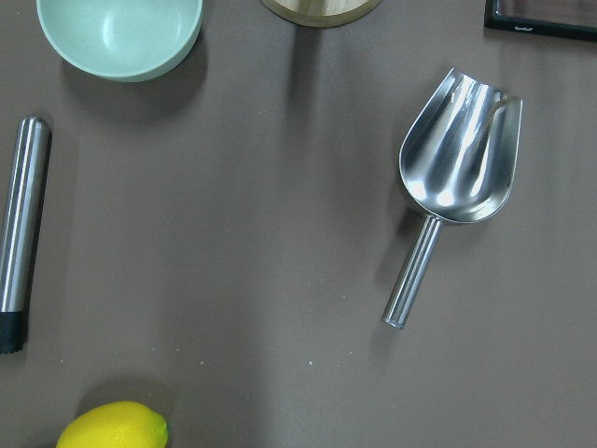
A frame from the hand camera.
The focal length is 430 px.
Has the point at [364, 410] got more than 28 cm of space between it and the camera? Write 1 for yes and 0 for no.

1

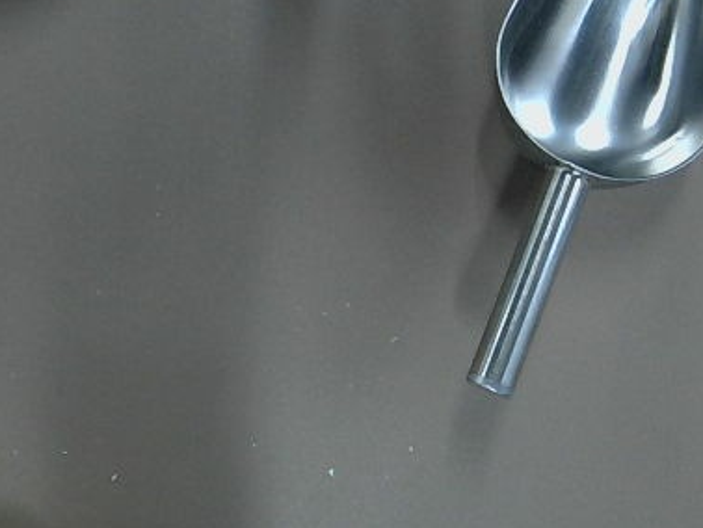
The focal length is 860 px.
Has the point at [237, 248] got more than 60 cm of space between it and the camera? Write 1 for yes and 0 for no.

0

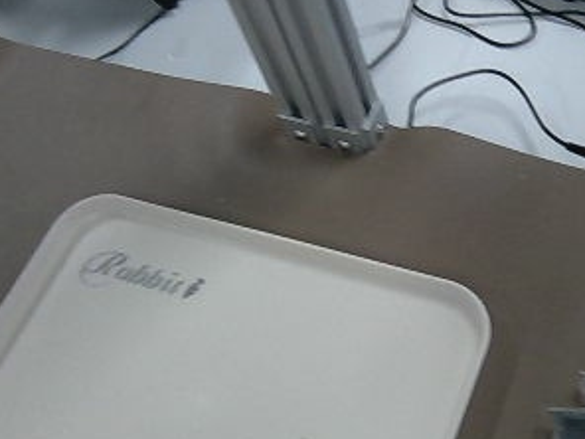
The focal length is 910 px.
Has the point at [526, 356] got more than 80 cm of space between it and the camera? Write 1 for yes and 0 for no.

0

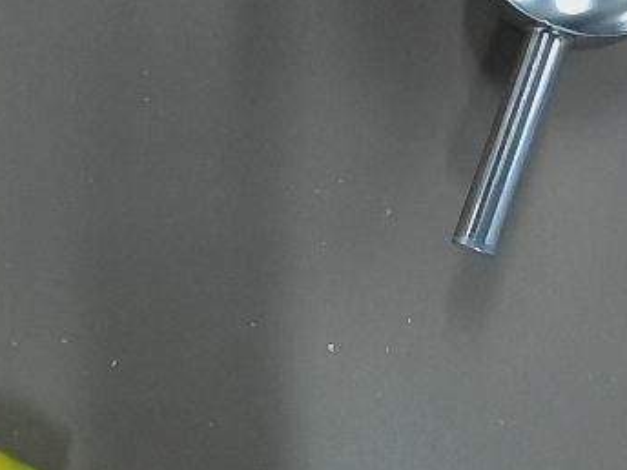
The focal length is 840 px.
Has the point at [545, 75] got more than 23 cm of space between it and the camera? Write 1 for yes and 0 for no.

1

